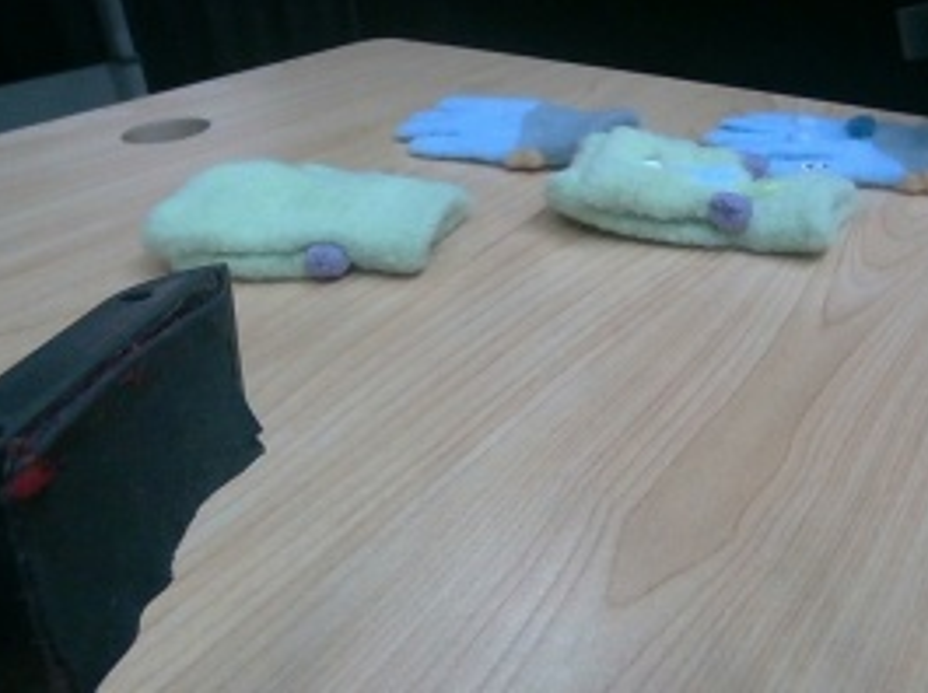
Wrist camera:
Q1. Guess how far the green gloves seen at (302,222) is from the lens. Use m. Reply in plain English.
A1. From where the picture was taken, the green gloves seen at (302,222) is about 0.282 meters away.

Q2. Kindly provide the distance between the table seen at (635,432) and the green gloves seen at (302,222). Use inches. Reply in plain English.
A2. distance from the table seen at (635,432) to the green gloves seen at (302,222) is roughly 5.9 inches

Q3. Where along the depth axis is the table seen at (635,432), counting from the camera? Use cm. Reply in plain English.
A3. The z-distance from the camera to the table seen at (635,432) is 20.2 centimeters.

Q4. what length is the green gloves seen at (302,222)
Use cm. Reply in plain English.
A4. Physically, the green gloves seen at (302,222) is about 11.8 centimeters in length.

